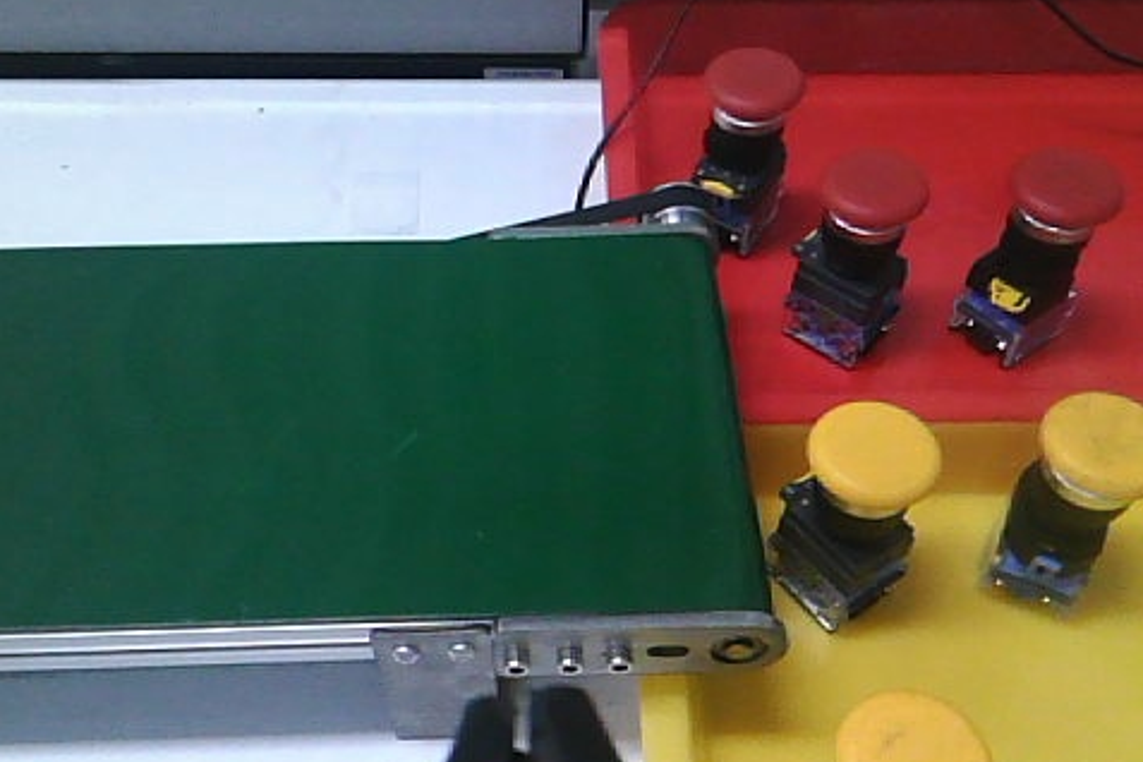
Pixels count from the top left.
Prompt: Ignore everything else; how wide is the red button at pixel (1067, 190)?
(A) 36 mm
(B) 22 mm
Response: A

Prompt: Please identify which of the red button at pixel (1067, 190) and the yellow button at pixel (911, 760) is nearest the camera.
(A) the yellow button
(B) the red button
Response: A

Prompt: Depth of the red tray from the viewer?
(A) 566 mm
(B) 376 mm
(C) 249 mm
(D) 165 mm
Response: A

